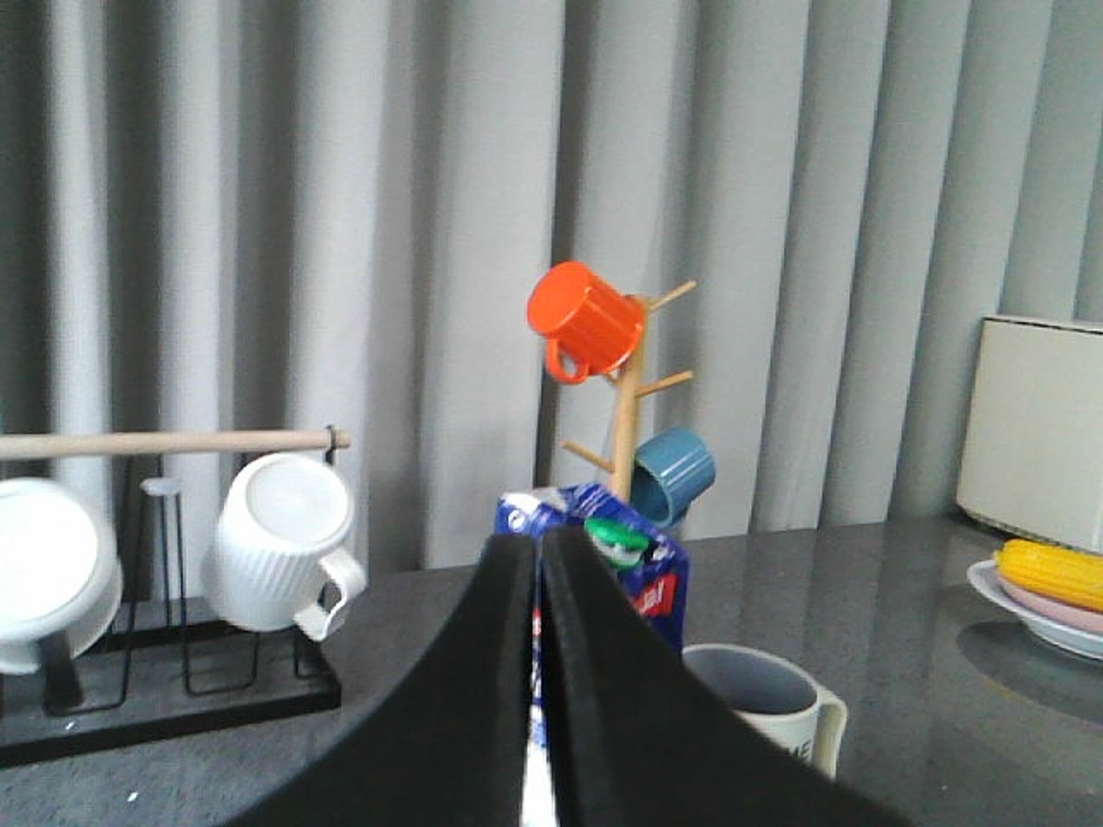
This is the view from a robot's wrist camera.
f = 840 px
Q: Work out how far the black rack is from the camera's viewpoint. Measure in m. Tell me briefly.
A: The black rack sits about 0.575 m away.
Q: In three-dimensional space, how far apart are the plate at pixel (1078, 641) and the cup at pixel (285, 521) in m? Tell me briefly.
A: 0.693 m or so.
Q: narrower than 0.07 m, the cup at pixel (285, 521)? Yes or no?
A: No
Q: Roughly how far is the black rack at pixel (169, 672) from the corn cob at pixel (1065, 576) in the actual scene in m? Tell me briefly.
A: 0.778 m
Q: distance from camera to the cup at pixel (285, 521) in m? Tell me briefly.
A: It's roughly 0.500 m from the lens.
